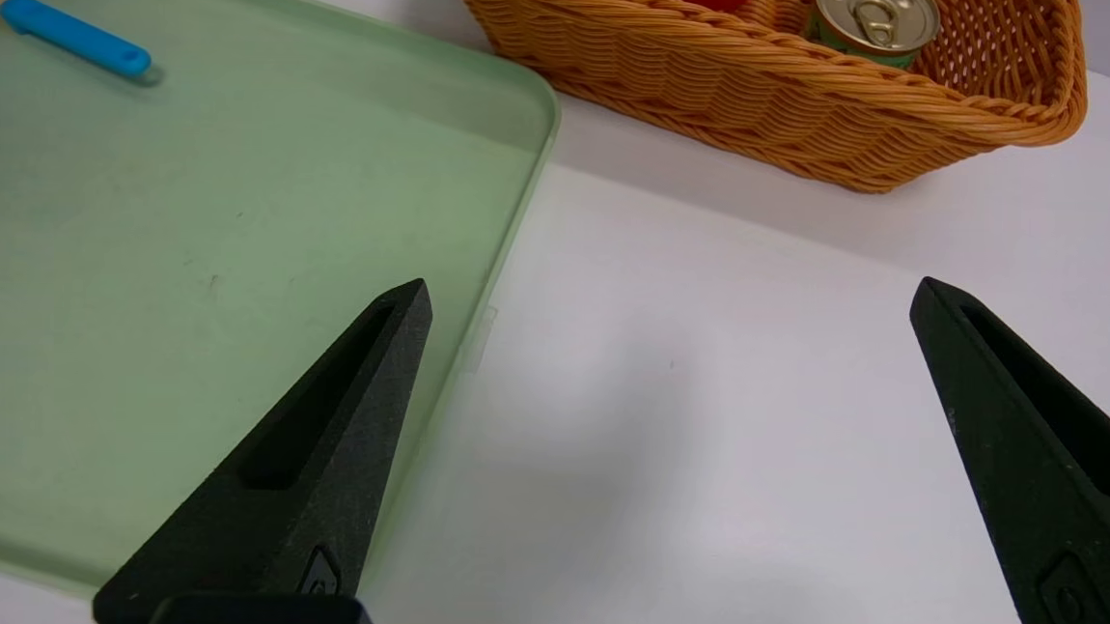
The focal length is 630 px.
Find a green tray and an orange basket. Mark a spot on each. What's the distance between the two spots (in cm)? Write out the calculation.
Green tray: pixel (226, 199), depth ≈ 27.0 cm
Orange basket: pixel (861, 125), depth ≈ 27.0 cm
Offset across the image ≈ 27.7 cm
Depth offset = 27.0 − 27.0 = 0.0 cm
Distance = √(offset across the image² + depth offset²) = √(27.7² + 0.0²) = 27.7 cm
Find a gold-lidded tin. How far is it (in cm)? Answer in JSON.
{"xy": [874, 18], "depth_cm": 32.0}
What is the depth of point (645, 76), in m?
0.289
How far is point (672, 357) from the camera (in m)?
0.270
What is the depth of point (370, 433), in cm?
8.7
